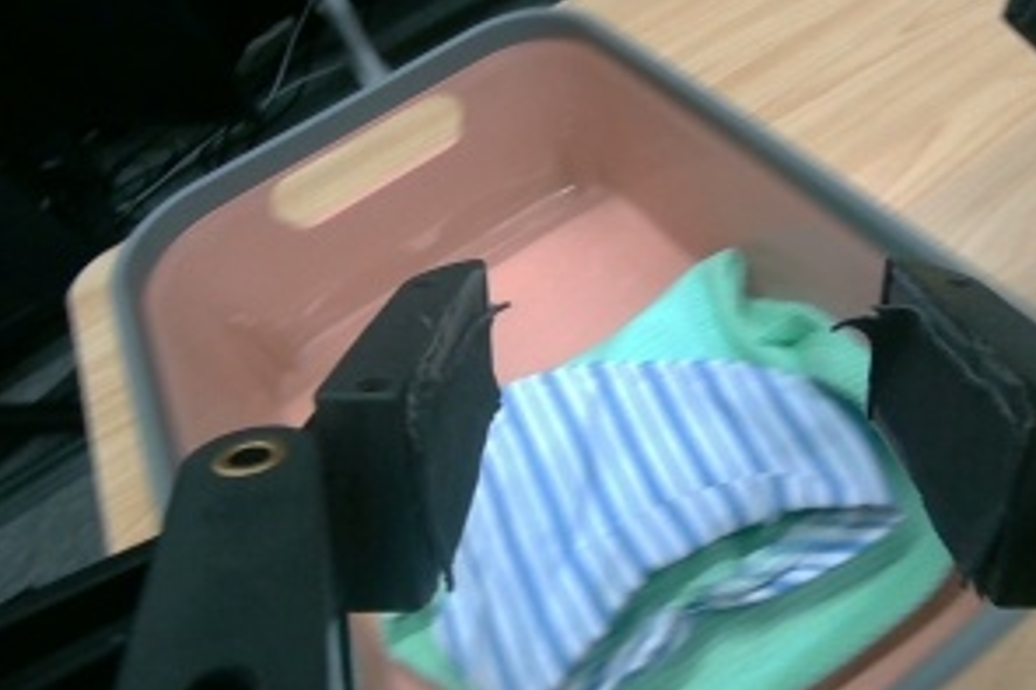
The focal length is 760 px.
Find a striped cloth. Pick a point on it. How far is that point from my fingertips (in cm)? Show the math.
Where the fingertips would meet: at (698, 343), depth ≈ 11.2 cm
Striped cloth: at (652, 460), depth ≈ 23.2 cm
Forward = object depth − fingertip depth = 23.2 − 11.2 = 12.0 cm
Right of the fingertips ≈ -0.3 cm
Down from the fingertips ≈ 3.8 cm
Straight-line distance = √(forward² + right² + down²) = √(12.0² + (-0.3)² + 3.8²) = 12.6 cm
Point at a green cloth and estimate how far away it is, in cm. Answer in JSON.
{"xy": [768, 649], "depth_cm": 21.3}
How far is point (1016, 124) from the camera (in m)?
0.331
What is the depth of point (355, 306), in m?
0.333
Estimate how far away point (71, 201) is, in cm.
143.7
